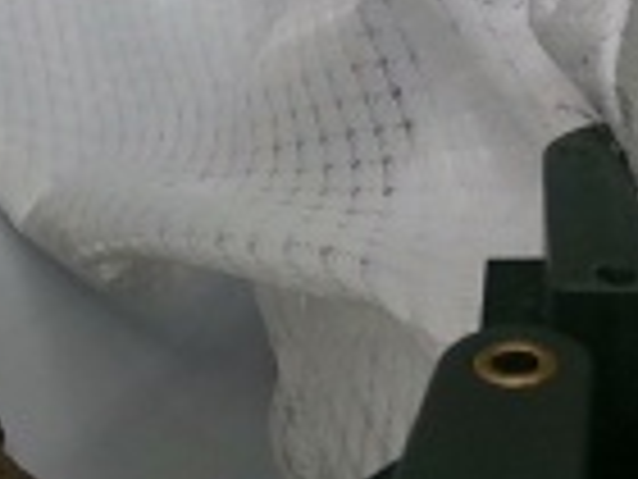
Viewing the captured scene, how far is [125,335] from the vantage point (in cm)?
21.1

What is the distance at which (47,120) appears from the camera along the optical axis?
24.6 cm

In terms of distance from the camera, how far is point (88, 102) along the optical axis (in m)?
0.249

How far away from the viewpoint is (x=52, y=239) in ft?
0.728

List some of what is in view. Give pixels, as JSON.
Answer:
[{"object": "mesh bag", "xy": [248, 15]}]

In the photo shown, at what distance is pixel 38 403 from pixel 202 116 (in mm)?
73

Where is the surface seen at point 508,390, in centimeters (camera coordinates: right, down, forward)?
(1.3, 1.0, 6.9)

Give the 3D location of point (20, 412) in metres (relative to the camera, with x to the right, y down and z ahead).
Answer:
(-0.054, 0.032, 0.206)

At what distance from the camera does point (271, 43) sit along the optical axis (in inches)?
9.55

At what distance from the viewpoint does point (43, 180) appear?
9.30 inches

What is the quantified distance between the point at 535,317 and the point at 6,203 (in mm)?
173

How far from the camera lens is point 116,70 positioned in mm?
254

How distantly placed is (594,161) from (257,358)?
4.66 inches

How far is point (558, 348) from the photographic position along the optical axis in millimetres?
72
